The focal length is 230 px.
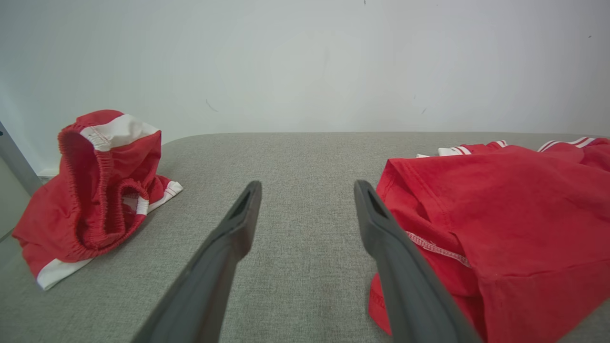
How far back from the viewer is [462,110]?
0.561 m

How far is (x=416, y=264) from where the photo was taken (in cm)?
6.5

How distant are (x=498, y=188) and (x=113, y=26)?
2.406 feet

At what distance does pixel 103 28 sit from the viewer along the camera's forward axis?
0.493m

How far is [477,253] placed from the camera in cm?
15.9

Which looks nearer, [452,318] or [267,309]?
[452,318]

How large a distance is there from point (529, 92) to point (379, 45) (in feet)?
1.282

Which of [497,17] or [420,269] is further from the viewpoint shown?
[497,17]

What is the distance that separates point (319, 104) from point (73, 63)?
1.969ft

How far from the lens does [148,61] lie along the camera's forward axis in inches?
20.88

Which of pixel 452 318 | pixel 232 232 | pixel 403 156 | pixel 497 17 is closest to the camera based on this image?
pixel 452 318

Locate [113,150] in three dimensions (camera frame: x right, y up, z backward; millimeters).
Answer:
(-177, 14, -214)

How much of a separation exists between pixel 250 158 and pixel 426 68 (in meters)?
0.446

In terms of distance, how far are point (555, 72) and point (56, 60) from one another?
1.185 m

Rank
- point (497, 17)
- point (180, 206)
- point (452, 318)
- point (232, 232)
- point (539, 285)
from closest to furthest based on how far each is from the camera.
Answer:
point (452, 318), point (232, 232), point (539, 285), point (180, 206), point (497, 17)

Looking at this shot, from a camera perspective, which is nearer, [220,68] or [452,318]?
[452,318]

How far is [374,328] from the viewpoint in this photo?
0.157 metres

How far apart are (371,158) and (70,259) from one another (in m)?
0.347

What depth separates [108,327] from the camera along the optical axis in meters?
0.164

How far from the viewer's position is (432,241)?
18.3 centimetres

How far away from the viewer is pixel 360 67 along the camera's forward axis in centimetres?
52.0

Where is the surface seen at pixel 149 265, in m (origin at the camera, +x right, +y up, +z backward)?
(-0.136, -0.090, -0.204)

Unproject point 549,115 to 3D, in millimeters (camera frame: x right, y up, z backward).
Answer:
(624, 125, -554)
